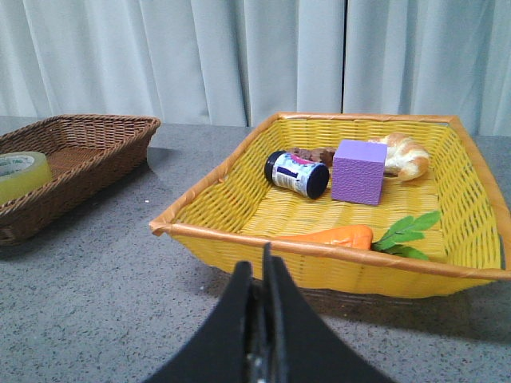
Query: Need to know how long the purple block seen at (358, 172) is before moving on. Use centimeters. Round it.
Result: About 8 centimeters
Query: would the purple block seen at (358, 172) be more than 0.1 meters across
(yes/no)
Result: No
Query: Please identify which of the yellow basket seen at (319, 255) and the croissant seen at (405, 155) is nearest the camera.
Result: The yellow basket
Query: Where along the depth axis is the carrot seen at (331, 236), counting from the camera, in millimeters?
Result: About 366 millimeters
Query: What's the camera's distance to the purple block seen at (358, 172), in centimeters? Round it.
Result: About 48 centimeters
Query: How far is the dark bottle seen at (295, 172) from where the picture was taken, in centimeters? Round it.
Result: About 50 centimeters
